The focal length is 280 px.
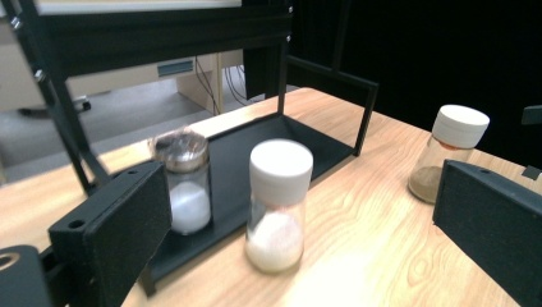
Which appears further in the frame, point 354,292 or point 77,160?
point 77,160

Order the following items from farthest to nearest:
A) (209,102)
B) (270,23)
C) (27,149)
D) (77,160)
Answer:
1. (209,102)
2. (27,149)
3. (270,23)
4. (77,160)

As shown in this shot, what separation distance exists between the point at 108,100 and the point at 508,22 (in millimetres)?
2388

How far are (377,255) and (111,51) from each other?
37.4cm

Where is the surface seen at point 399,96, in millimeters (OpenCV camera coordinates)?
(399, -178, 858)

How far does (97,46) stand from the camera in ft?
0.947

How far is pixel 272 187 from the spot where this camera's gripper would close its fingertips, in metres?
0.112

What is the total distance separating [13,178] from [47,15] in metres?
1.551

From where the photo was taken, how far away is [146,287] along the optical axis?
25.7cm

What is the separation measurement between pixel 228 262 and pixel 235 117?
331 millimetres

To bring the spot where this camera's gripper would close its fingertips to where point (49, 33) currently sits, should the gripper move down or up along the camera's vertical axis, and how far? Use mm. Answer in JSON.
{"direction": "up", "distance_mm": 120}

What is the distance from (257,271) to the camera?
292mm

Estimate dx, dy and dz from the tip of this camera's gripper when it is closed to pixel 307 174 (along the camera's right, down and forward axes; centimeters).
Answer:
(2.0, 0.9, 11.2)

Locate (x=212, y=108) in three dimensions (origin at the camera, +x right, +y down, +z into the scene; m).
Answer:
(-0.423, -0.335, 2.026)

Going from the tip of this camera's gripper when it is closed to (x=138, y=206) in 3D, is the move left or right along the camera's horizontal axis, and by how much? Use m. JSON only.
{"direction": "left", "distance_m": 0.045}

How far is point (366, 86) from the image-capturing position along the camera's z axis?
16.16 inches

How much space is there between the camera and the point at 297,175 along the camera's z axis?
21.7 cm

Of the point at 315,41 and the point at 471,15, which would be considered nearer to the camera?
the point at 471,15

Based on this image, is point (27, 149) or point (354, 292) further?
point (27, 149)

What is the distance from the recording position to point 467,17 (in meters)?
0.676

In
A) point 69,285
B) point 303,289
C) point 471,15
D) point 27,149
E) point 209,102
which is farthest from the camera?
point 209,102

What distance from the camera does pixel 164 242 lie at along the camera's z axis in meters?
0.301

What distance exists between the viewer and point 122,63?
315 mm

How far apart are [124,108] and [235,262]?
2.119 metres

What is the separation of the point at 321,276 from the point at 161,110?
203.4 centimetres

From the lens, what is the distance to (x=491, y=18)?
642 millimetres

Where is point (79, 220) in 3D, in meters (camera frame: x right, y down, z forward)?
(-0.041, 0.014, 0.059)
